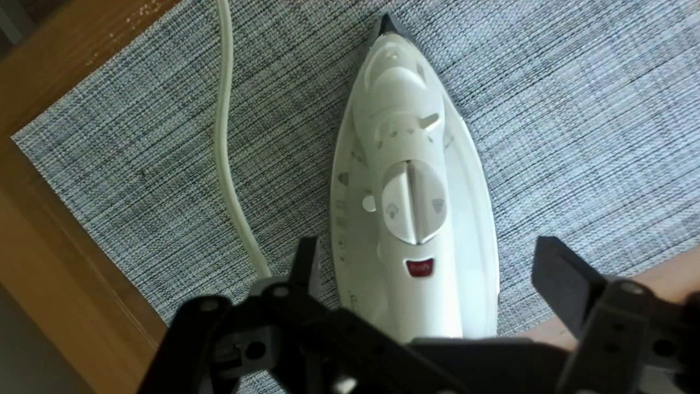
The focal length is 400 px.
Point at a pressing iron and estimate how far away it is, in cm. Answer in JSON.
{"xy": [412, 215], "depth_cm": 16.5}
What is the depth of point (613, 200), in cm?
28.0
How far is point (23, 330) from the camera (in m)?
0.41
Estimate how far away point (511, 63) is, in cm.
26.1
